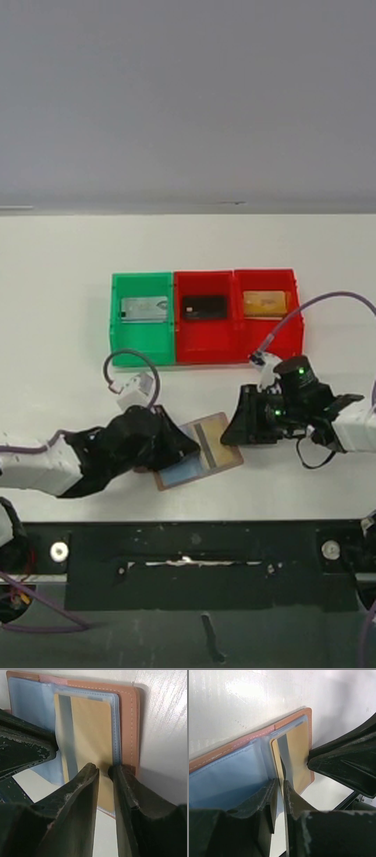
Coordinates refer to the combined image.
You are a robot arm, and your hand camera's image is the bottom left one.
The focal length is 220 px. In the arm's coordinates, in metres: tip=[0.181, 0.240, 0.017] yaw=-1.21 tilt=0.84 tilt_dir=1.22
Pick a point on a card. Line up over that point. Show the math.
Card: at (88, 734)
Going straight down, the gripper lands at: (109, 765)
Offset right in the picture ≈ -0.018 m
Offset up in the picture ≈ 0.020 m
Picture right, in the arm's axes = (cos(yaw), sin(yaw)) = (cos(-1.21), sin(-1.21)) = (0.353, -0.936)
Picture up, in the arm's axes = (-sin(yaw), cos(yaw)) = (0.936, 0.353)
Move = offset right × picture right + offset up × picture up = -0.018 × (0.353, -0.936) + 0.020 × (0.936, 0.353) = (0.012, 0.024) m
Target = tip + move = (0.181, 0.240) + (0.012, 0.024) = (0.193, 0.264) m
Length of the move = √(0.012² + 0.024²) = 0.027 m
Already lined up (within 0.02 m)? 0.027 ≥ 0.02, so no
